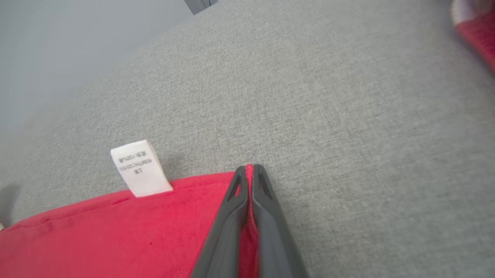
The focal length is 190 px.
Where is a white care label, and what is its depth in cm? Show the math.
Position in the image: (140, 169)
Endpoints: (127, 144), (152, 194)
Span in the image = √((152 - 127)² + (194 - 144)²) = 56 px
Physical span ≈ 3.2 cm
Depth = focal length × physical span / span in the image = 190 × 3.2 / 56 = 10.9 cm
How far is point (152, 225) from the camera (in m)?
0.109
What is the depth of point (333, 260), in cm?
7.5
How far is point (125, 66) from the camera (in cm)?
22.3
